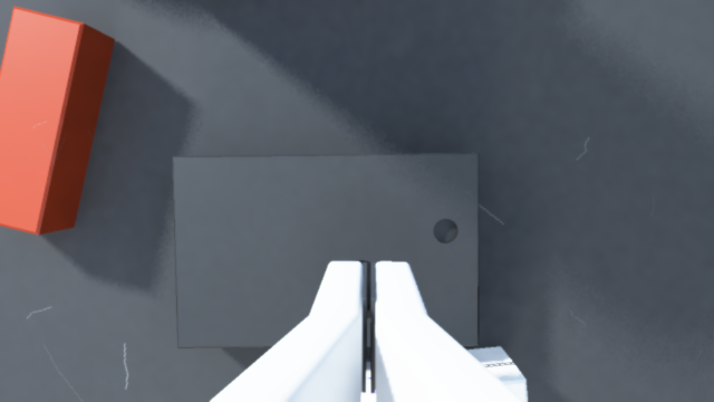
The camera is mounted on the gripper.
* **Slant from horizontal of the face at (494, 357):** 90 deg
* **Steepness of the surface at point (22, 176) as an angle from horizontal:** 0 deg
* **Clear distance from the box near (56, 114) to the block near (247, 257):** 34 millimeters
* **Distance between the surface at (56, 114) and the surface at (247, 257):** 71 millimeters
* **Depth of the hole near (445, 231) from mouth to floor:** 3 millimeters
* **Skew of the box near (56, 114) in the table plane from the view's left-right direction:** 76 deg
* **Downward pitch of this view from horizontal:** 87 deg
